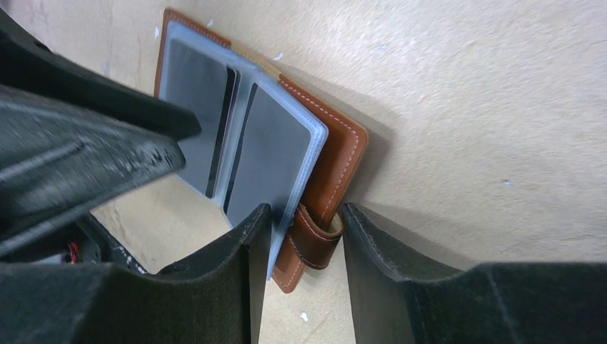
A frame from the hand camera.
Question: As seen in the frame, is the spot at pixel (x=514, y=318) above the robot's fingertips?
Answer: No.

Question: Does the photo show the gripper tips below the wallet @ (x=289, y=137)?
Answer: Yes.

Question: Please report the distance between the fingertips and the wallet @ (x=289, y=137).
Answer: That's about 3.6 cm.

